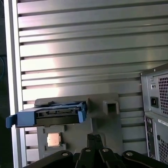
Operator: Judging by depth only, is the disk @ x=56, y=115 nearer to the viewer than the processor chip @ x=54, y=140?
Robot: yes
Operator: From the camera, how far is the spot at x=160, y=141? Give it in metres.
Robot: 0.28 metres
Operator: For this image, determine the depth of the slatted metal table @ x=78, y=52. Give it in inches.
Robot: 15 inches
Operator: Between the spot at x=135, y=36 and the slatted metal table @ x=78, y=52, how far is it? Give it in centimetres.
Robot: 16 centimetres
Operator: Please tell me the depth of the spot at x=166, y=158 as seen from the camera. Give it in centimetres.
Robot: 26 centimetres
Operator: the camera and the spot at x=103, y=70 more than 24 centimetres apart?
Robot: yes
